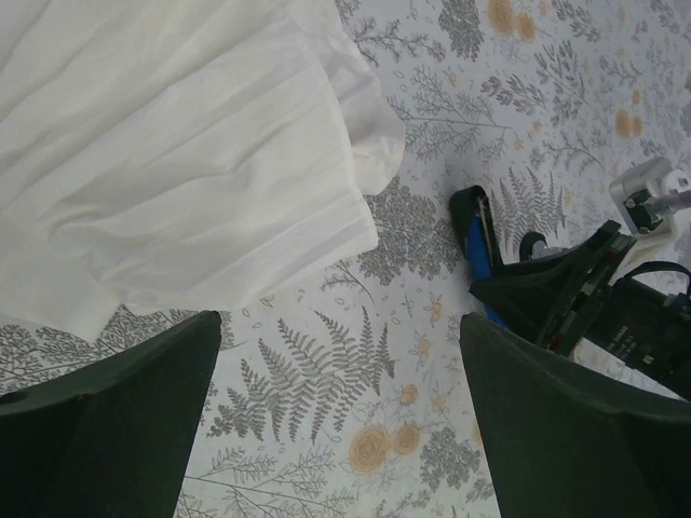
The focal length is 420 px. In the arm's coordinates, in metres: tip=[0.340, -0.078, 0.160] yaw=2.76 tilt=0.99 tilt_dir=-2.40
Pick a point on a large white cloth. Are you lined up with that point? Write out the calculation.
Large white cloth: at (195, 146)
Where the gripper would land, going straight down: (232, 293)
Error right in the picture ~ -0.019 m
Error up in the picture ~ 0.083 m
Picture right, in the arm's axes = (cos(yaw), sin(yaw)) = (cos(2.76), sin(2.76)) = (-0.928, 0.372)
Picture up, in the arm's axes = (-sin(yaw), cos(yaw)) = (-0.372, -0.928)
Move = error right * picture right + error up * picture up = -0.019 * (-0.928, 0.372) + 0.083 * (-0.372, -0.928) = (-0.013, -0.084) m
New position = tip + move = (0.340, -0.078) + (-0.013, -0.084) = (0.327, -0.162) m
Distance to move = sqrt((-0.013)**2 + (-0.084)**2) = 0.085 m
Lined up (within 0.02 m)? 0.085 >= 0.02, so no
